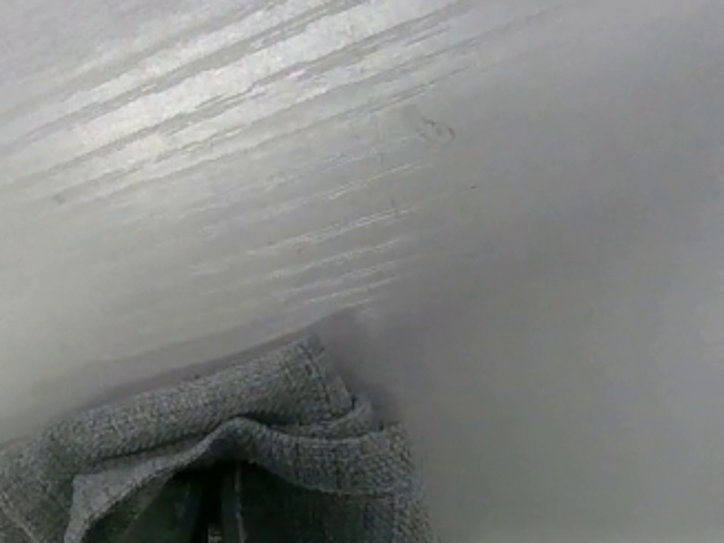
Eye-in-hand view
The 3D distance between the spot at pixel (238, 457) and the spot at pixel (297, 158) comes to 4.8 cm.
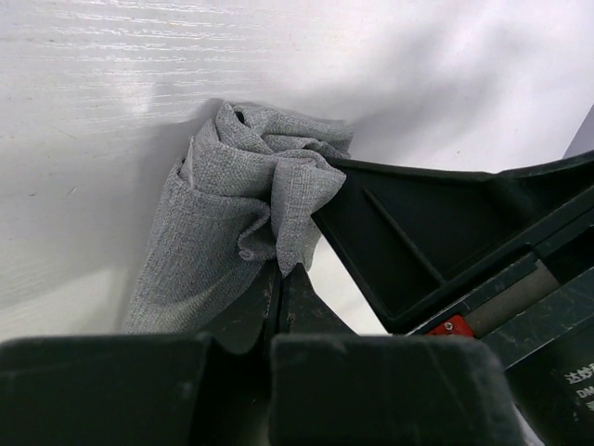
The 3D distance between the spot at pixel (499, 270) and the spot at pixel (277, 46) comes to 10.6 cm.
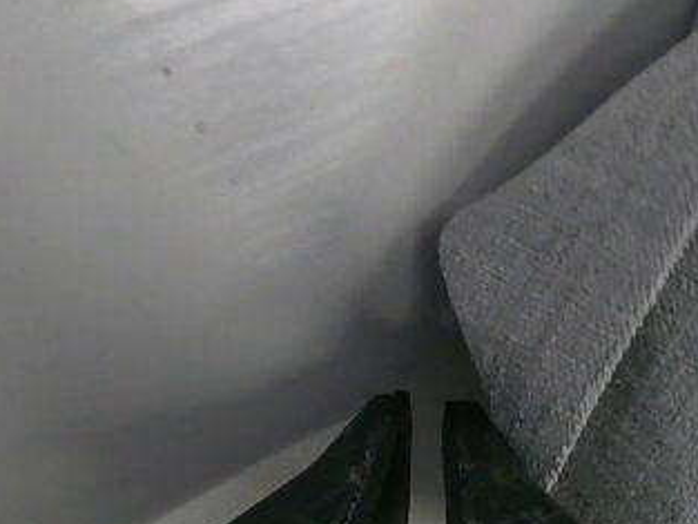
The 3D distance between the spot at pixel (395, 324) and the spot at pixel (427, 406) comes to 2.3 cm.
